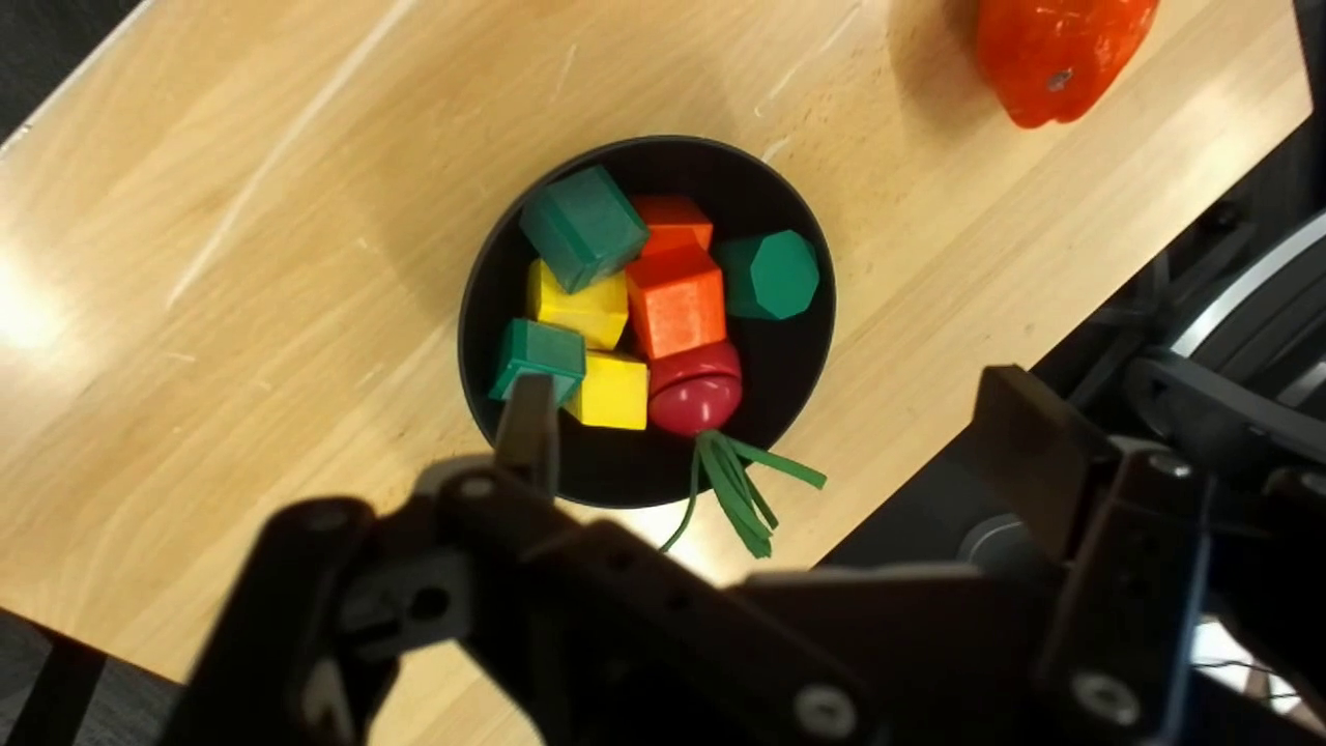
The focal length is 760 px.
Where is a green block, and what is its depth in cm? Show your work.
Position in the image: (582, 226)
Edge pixels: (541, 256), (626, 198)
Span in pixels = √((626 − 541)² + (256 − 198)²) = 103 px
Actual span ≈ 4.3 cm
Depth = focal length × actual span / span in pixels = 760 × 4.3 / 103 = 31.7 cm
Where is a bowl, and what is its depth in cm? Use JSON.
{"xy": [624, 464], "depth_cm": 38.1}
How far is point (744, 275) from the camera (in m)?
0.34
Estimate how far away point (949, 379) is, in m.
0.47
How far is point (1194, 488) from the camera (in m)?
0.10
